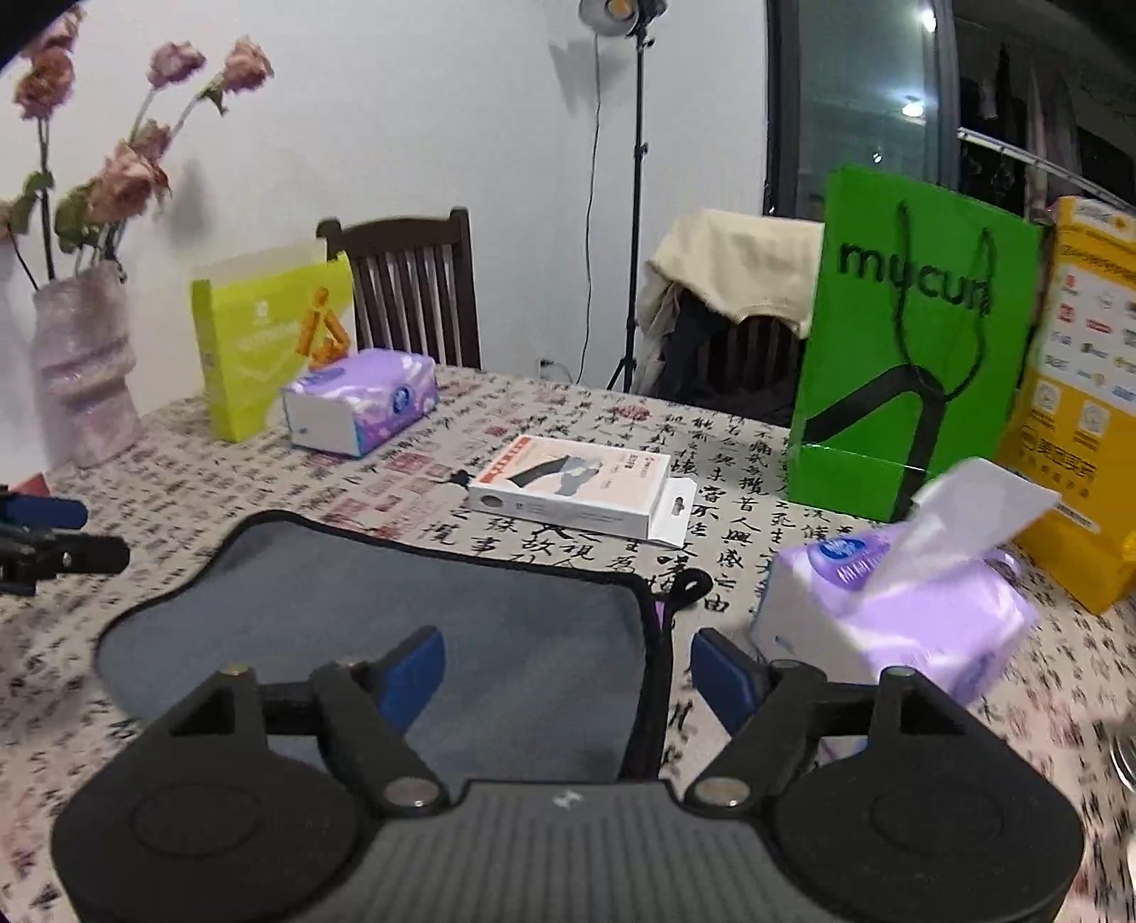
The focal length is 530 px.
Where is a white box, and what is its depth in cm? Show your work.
Location: (577, 485)
Edge pixels: (486, 467), (691, 504)
Size in pixels = √((691 - 486)² + (504 - 467)²) = 208 px
True size ≈ 15.9 cm
Depth = focal length · true size / size in pixels = 530 · 15.9 / 208 = 40.5 cm
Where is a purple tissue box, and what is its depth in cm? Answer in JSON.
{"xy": [345, 408], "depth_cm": 43.0}
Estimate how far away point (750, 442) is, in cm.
50.9
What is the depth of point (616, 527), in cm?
35.9
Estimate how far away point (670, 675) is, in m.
0.243
